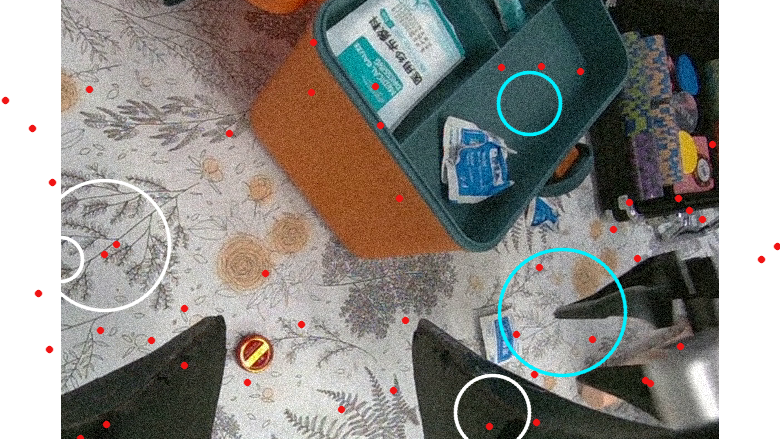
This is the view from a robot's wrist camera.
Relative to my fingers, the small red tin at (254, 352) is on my left.
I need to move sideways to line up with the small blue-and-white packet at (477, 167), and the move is ninety-six millimetres to the right.
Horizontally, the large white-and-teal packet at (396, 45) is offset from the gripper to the right.
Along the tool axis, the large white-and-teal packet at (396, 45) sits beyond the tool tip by one hundred eighty-four millimetres.
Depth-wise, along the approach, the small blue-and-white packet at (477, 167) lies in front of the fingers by one hundred fifty-one millimetres.
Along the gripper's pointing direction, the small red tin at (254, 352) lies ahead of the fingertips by eighty-six millimetres.
